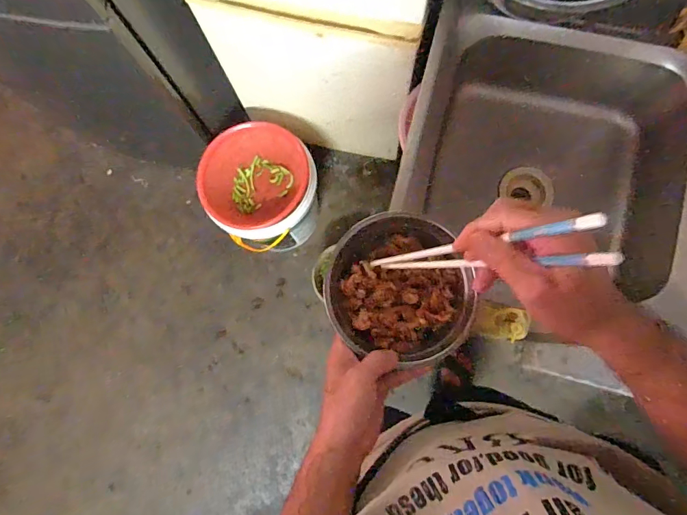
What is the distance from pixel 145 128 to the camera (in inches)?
64.33

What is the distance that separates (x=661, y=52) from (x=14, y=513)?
224.7 cm

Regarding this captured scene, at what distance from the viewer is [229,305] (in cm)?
151.0

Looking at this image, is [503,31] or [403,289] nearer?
[403,289]

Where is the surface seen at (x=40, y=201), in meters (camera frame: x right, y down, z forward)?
(-1.219, -0.226, 1.651)

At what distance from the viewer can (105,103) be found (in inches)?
61.94

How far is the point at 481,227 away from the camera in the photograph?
1.019 feet

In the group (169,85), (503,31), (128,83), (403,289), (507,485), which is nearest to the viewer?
(507,485)

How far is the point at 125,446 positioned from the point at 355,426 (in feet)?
4.602

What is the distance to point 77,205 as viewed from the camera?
165.5 cm

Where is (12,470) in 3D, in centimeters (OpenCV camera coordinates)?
(-117.5, 75.7, 145.9)

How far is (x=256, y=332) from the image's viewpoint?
1.474 metres

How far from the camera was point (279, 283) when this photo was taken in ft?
4.869

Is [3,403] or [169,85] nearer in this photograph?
[169,85]

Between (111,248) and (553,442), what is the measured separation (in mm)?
1697

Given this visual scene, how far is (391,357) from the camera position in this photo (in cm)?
42.9

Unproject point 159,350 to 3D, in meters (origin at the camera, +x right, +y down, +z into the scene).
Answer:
(-0.669, 0.340, 1.498)

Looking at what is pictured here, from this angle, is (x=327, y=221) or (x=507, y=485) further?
(x=327, y=221)

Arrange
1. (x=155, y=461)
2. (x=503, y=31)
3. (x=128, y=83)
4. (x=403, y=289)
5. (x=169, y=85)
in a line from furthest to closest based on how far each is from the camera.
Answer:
(x=128, y=83) > (x=155, y=461) > (x=169, y=85) > (x=503, y=31) > (x=403, y=289)

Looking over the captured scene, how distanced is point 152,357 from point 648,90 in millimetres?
1597

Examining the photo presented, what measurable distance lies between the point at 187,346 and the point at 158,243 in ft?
1.396

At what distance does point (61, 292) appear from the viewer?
1.573 meters

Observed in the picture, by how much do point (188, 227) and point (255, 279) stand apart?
35.5cm
